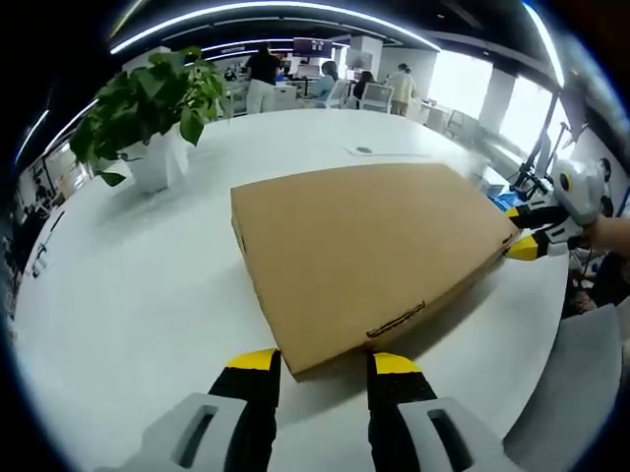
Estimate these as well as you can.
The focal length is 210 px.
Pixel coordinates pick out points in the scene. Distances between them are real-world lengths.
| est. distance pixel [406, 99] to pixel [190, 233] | 3625 mm. |
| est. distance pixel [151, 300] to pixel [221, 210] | 168 mm. |
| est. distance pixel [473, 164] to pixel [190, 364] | 515 mm. |
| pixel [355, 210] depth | 151 mm. |
